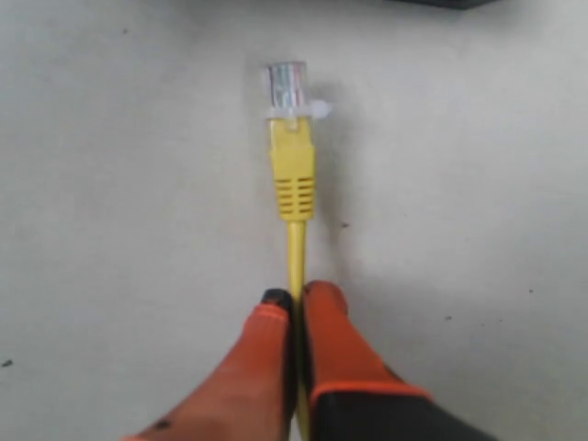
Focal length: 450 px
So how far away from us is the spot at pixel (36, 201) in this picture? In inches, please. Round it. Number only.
5
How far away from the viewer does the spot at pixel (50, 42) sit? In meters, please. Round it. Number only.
0.12
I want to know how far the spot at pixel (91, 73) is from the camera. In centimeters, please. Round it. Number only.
12
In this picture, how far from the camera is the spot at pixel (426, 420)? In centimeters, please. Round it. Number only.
6
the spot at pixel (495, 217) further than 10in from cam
No
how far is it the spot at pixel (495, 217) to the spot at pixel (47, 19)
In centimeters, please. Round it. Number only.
14
